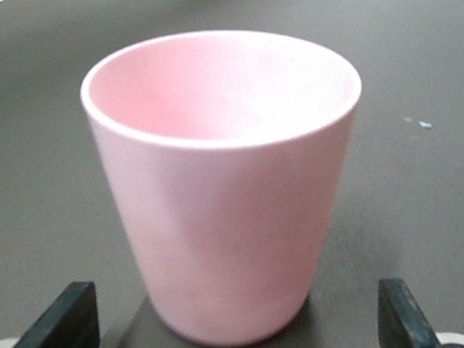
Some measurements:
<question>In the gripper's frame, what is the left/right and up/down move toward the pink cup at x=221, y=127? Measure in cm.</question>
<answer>0.7 centimetres to the left, then 6.2 centimetres up</answer>
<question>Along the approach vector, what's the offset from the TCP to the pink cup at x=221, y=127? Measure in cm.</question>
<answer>1.2 centimetres</answer>
